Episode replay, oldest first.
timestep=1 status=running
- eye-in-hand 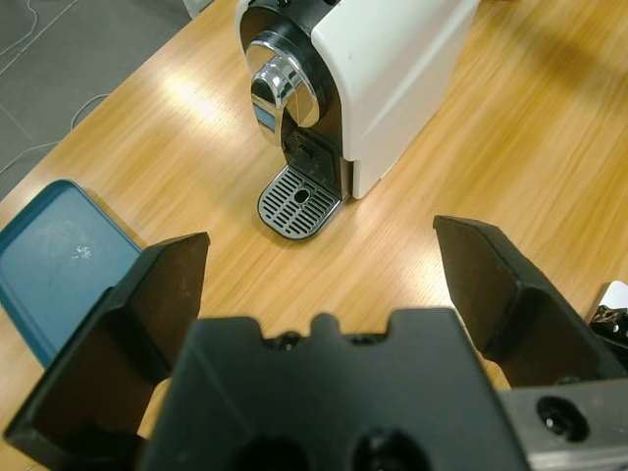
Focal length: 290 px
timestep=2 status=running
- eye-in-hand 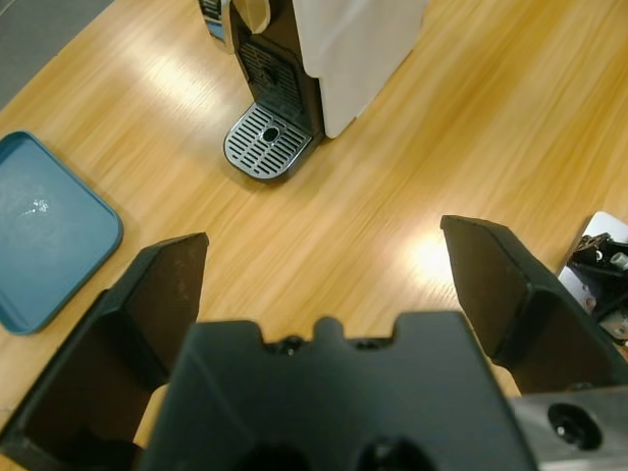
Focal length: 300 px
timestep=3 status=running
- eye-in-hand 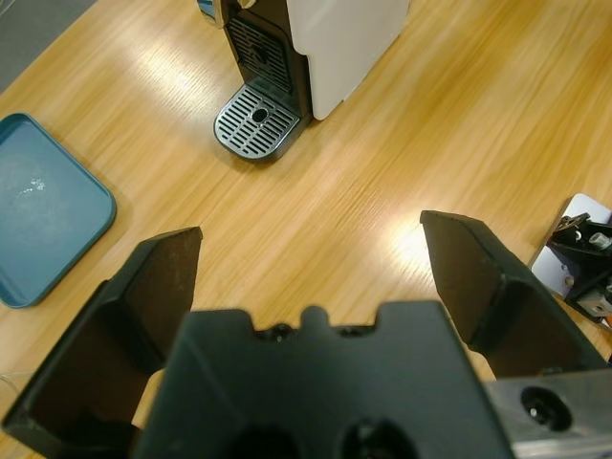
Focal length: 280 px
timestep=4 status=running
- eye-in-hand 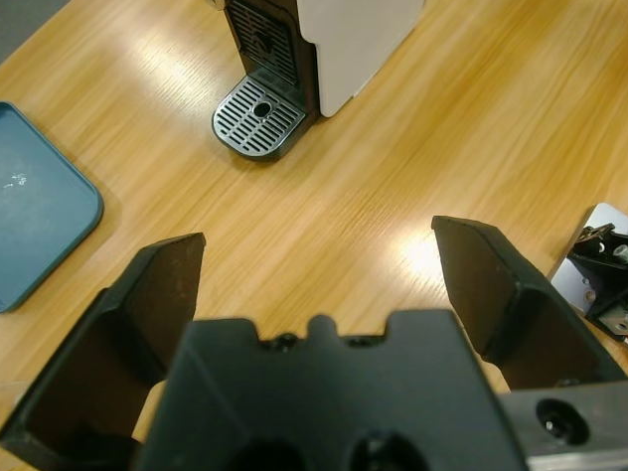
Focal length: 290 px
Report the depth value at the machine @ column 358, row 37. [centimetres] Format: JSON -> {"result_cm": 27}
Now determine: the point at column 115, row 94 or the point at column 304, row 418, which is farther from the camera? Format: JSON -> {"result": "point at column 115, row 94"}
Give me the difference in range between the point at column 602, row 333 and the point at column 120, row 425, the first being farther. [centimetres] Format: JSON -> {"result_cm": 18}
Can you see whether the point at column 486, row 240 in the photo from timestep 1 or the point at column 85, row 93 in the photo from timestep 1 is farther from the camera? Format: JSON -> {"result": "point at column 85, row 93 in the photo from timestep 1"}
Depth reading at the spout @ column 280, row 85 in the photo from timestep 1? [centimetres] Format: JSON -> {"result_cm": 19}
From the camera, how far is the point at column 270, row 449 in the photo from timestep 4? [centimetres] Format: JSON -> {"result_cm": 4}
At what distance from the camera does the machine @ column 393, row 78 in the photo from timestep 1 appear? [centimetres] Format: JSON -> {"result_cm": 22}
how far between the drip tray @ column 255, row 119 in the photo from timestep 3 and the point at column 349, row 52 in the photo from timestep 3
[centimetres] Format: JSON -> {"result_cm": 12}
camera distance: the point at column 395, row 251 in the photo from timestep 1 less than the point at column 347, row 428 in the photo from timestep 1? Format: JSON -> {"result": false}
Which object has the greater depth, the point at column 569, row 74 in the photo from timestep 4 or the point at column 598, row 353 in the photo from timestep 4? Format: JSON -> {"result": "point at column 569, row 74 in the photo from timestep 4"}
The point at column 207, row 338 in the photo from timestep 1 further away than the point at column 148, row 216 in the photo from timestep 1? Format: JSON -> {"result": false}
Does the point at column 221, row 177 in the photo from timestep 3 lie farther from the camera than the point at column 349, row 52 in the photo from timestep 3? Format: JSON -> {"result": true}
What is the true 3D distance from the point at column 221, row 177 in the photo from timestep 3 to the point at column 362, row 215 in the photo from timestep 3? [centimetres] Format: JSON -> {"result_cm": 17}
